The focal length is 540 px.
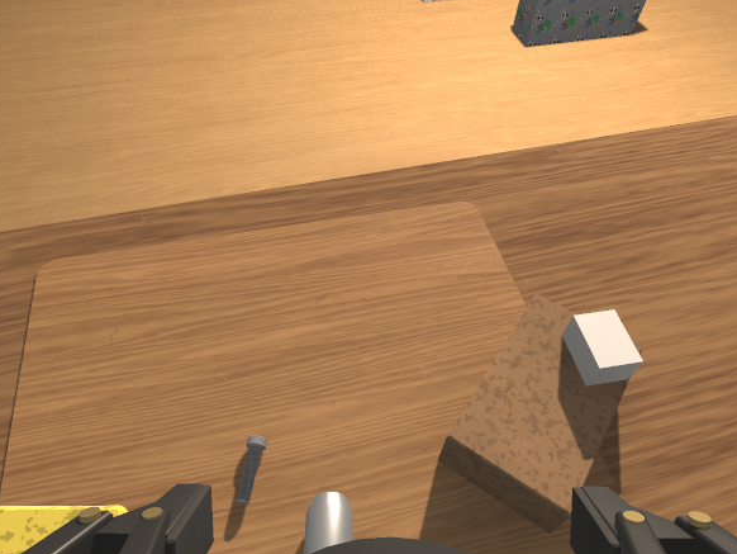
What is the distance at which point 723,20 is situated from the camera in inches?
74.18

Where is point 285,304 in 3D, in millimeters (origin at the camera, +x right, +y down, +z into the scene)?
(-47, 16, 307)

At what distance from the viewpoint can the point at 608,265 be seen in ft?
1.102

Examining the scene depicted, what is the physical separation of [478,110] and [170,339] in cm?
136.9

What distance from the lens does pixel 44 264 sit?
32.1 cm

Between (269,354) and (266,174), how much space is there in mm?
1077

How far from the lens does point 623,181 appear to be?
38.5 cm

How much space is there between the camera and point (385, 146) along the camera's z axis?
54.65 inches

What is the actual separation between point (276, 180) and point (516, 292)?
3.445 ft

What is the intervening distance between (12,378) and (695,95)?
6.047ft

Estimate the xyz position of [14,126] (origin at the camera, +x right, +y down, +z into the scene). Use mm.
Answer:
(-899, -383, 1383)

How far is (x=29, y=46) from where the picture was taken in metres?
1.613

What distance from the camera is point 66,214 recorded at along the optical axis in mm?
1201

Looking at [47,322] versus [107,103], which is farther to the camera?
[107,103]

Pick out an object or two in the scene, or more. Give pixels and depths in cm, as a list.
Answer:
- bolt (251, 468): 24.3 cm
- plug (328, 521): 21.8 cm
- box (533, 421): 23.6 cm
- block (600, 347): 24.0 cm

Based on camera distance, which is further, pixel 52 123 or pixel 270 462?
pixel 52 123

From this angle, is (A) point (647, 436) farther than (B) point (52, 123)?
No

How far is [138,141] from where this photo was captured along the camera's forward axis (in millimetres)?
1364
